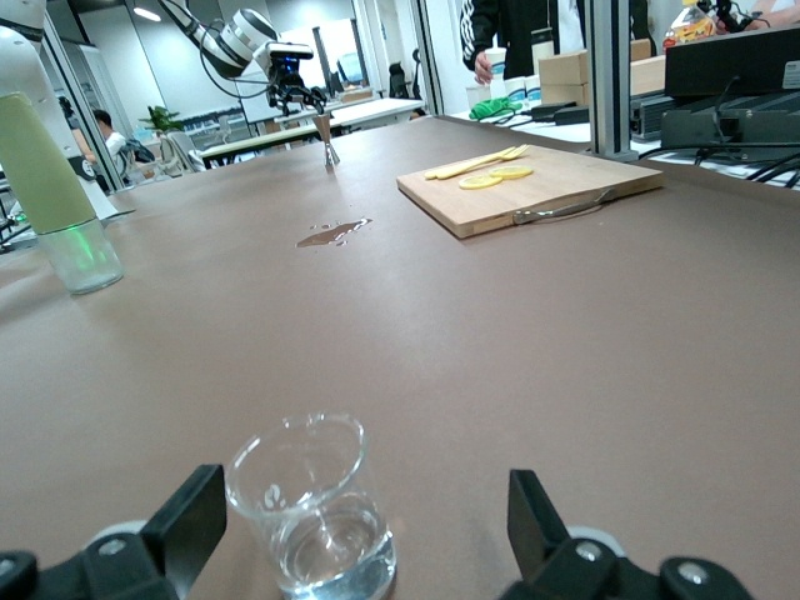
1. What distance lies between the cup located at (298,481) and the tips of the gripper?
7.5 cm
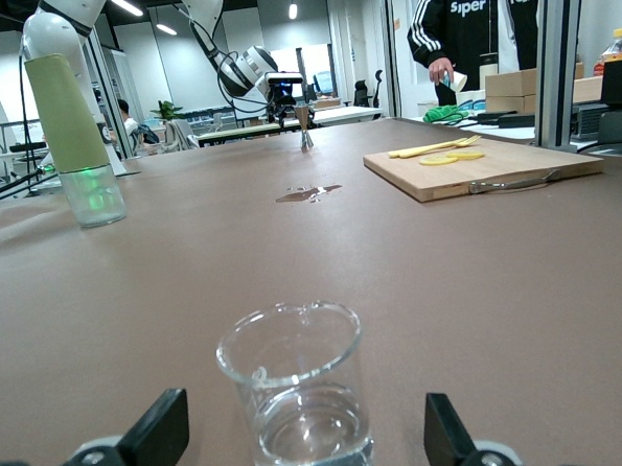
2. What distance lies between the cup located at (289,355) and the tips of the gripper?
6.1 cm
